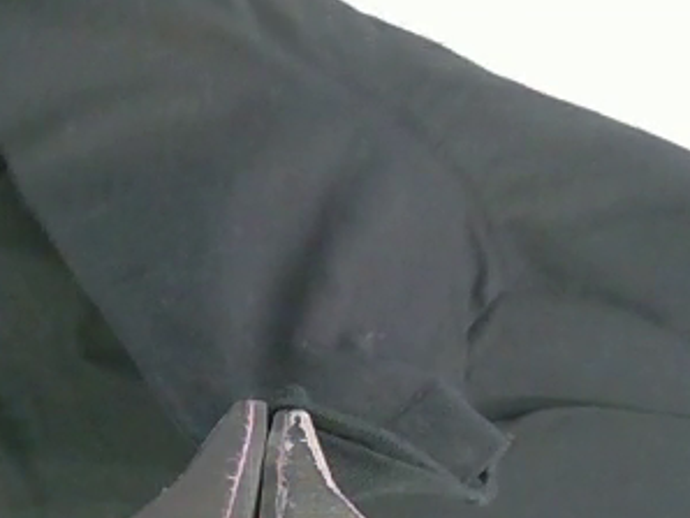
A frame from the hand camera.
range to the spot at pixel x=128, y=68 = 10 in
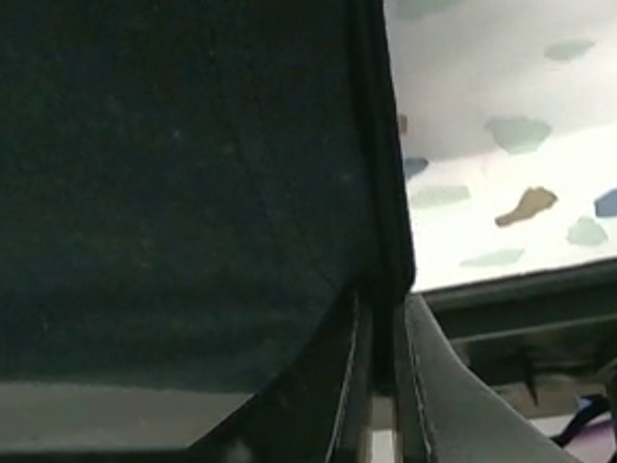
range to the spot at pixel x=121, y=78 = 6 in
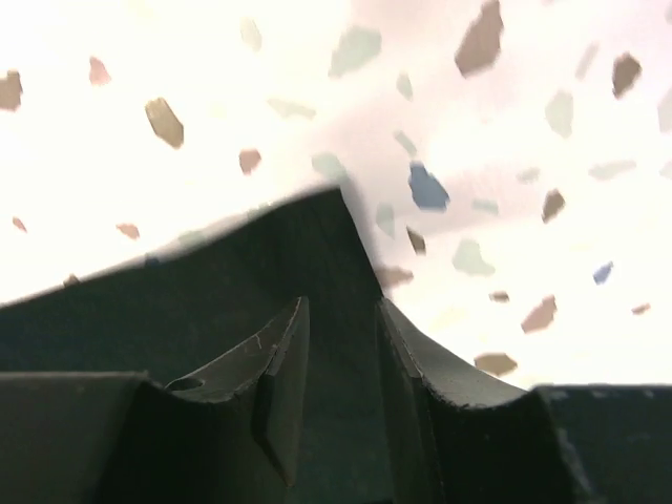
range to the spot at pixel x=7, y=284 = 8 in
